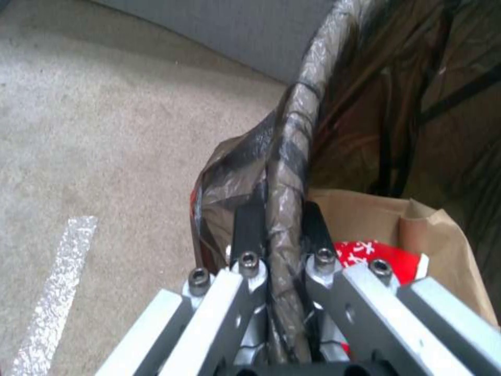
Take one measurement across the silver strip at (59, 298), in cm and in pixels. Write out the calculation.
True size: about 4.6 cm
Edges: (42, 292), (72, 303)
Apparent size = sqrt((72 - 42)^2 + (303 - 292)^2) = 32 px
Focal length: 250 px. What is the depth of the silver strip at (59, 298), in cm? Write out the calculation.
Distance = focal length * true size / apparent size = 250 * 4.6 / 32 = 35.9 cm
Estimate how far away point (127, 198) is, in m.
0.464
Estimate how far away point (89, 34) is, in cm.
59.7
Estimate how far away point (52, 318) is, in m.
0.374
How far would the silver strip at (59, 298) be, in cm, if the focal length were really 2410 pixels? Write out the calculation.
Distance = focal length * true size / apparent size = 2410 * 4.6 / 32 = 346.4 cm
